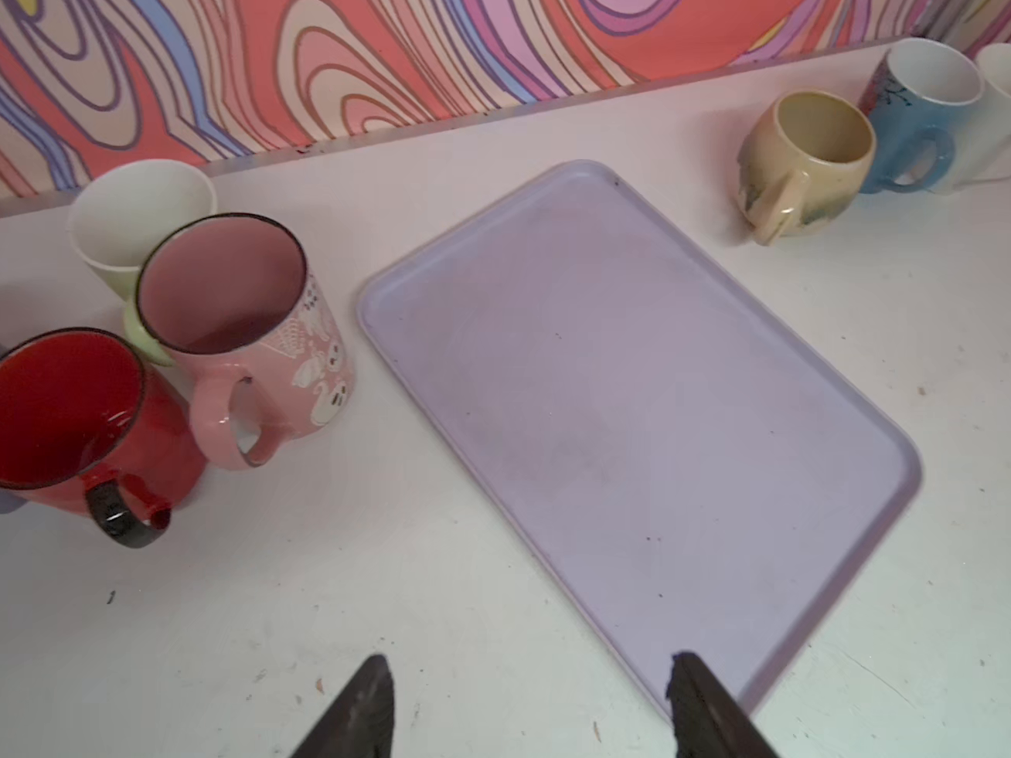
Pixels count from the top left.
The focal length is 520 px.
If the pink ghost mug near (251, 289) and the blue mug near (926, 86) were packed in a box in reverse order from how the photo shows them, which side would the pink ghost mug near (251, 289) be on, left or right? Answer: Right
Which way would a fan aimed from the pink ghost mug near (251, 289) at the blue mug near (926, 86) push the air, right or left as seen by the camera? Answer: Right
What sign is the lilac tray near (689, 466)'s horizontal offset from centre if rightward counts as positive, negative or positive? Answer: Positive
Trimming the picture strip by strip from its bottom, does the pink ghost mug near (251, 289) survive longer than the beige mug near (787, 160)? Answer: No
